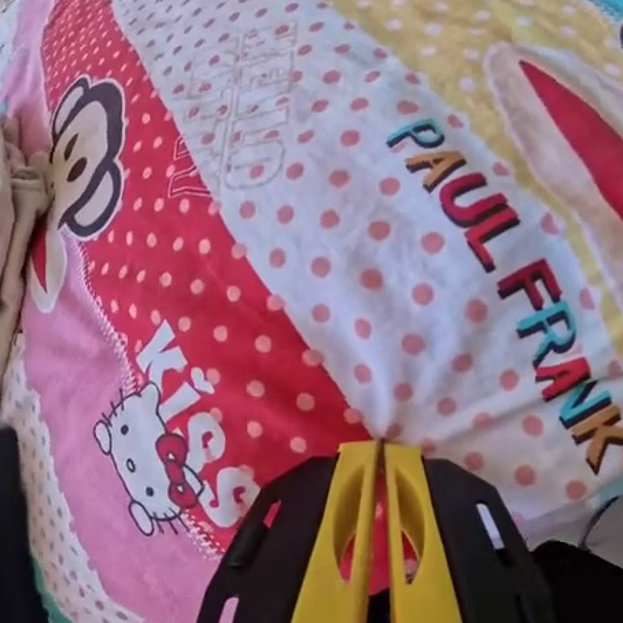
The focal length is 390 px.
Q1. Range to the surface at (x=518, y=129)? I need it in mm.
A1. Somewhere near 140 mm.

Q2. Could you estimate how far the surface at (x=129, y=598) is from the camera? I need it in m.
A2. It's about 0.209 m away.

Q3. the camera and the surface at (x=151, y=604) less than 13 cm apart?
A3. no

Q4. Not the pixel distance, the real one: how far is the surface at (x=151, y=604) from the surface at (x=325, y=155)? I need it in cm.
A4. About 28.1 cm, straight-line.

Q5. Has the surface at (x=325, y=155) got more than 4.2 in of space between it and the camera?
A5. yes

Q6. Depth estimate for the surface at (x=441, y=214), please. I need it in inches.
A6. It's 5.8 in away.

